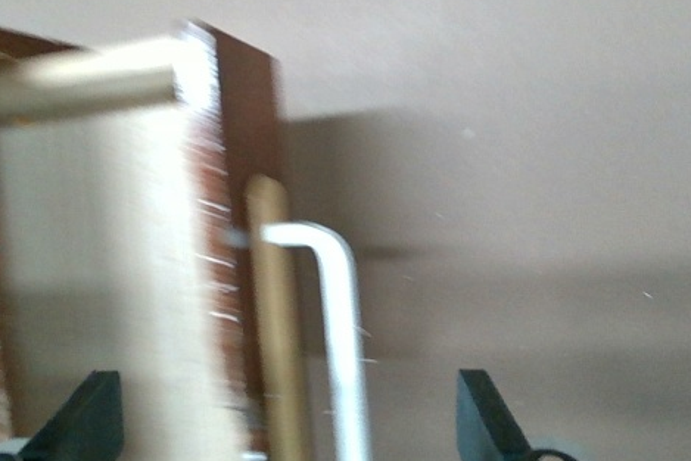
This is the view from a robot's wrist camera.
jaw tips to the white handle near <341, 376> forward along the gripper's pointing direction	7 cm.
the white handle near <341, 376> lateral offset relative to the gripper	2 cm to the right.
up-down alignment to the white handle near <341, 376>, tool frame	3 cm down.
